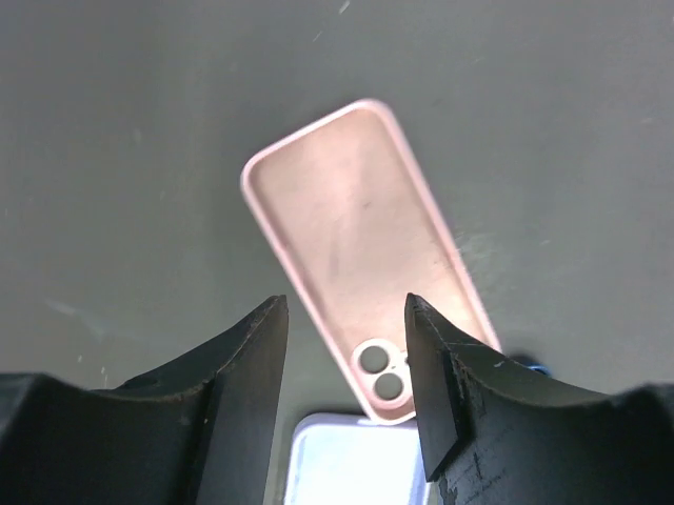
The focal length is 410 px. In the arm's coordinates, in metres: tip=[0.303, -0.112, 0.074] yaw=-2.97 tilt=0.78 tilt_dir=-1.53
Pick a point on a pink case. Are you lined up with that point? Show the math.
Pink case: at (358, 242)
Spot straight below the gripper: (332, 281)
Error right in the picture ≈ 0.012 m
Error up in the picture ≈ 0.019 m
Picture right, in the arm's axes = (cos(yaw), sin(yaw)) = (cos(-2.97), sin(-2.97)) = (-0.985, -0.171)
Picture up, in the arm's axes = (-sin(yaw), cos(yaw)) = (0.171, -0.985)
Move = error right * picture right + error up * picture up = 0.012 * (-0.985, -0.171) + 0.019 * (0.171, -0.985) = (-0.009, -0.021) m
New position = tip + move = (0.303, -0.112) + (-0.009, -0.021) = (0.294, -0.133) m
Length of the move = sqrt((-0.009)^2 + (-0.021)^2) = 0.023 m
Lined up (within 0.02 m)? 0.023 >= 0.02, so no
